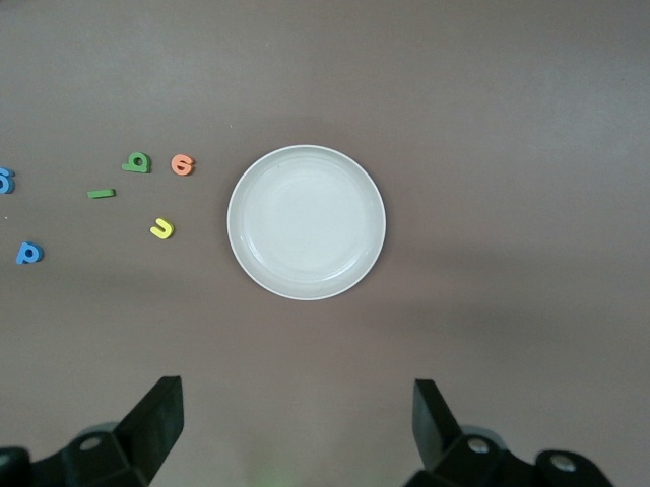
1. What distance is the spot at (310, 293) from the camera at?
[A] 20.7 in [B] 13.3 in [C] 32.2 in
A
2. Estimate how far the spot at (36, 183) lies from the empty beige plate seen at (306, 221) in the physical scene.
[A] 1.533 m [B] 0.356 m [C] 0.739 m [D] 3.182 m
B
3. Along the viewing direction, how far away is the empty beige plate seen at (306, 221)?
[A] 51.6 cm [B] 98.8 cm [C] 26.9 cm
A
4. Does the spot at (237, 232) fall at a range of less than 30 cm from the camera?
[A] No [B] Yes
A
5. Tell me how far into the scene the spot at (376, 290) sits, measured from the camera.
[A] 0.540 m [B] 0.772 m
A
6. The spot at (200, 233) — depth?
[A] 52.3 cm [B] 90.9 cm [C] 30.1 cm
A
